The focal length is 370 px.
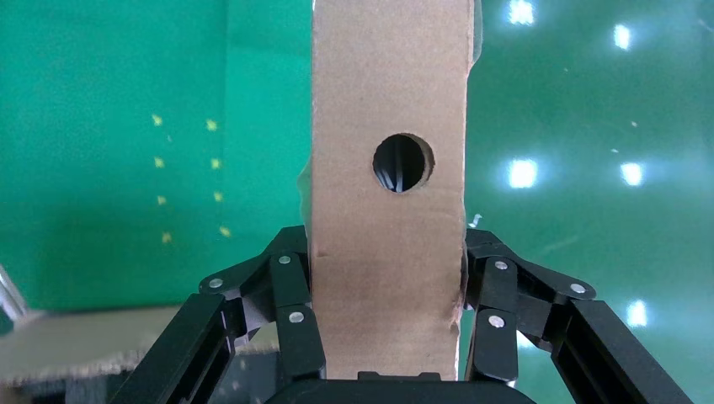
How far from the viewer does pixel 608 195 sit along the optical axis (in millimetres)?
655

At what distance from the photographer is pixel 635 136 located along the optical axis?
675mm

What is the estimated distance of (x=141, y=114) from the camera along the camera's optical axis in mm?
474

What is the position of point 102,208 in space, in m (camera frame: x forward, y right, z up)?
(0.460, -0.325, -0.003)

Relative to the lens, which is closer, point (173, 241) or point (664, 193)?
point (173, 241)

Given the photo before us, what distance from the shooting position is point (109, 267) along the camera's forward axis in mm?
461

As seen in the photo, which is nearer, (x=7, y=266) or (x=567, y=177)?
(x=7, y=266)

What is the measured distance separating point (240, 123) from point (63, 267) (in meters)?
0.282

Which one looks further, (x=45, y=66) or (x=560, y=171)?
(x=560, y=171)

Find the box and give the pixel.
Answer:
[386,235]

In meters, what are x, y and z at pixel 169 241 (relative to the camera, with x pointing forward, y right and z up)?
(0.481, -0.250, -0.046)

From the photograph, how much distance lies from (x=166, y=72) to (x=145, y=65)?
0.086ft

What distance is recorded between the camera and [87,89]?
1.502 ft

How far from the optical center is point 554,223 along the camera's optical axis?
2.044 ft

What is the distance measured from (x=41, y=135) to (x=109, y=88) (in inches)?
3.77

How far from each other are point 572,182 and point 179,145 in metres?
0.628

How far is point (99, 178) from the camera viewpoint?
46.0 cm

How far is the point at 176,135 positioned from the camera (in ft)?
1.592
